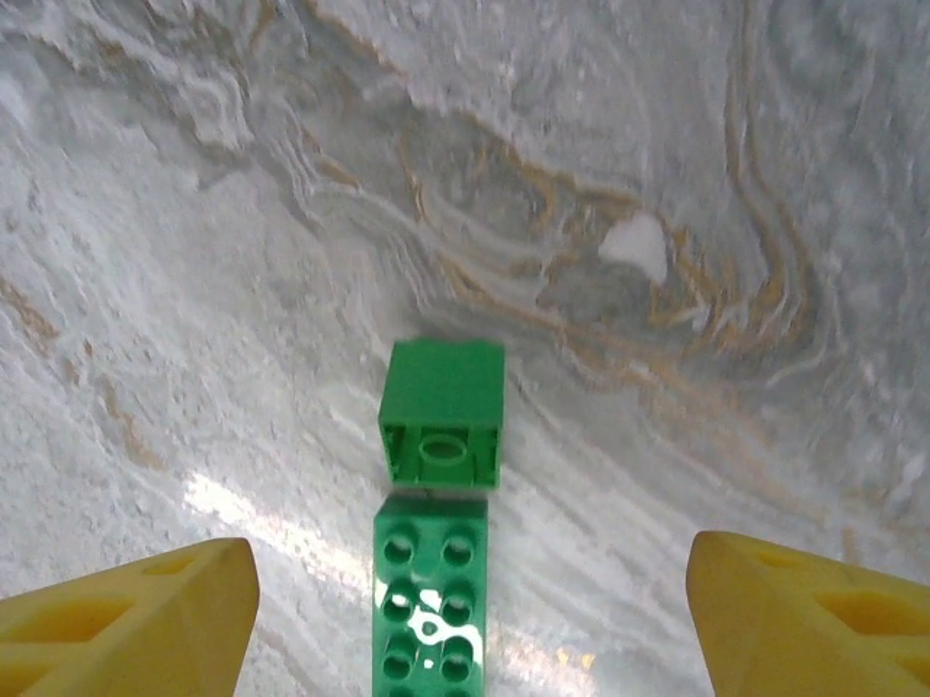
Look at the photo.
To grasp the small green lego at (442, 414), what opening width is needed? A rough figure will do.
Around 31 mm, I'd say.
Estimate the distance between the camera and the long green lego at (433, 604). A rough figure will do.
The depth is 156 mm.
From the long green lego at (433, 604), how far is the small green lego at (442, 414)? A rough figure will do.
Roughly 56 mm.
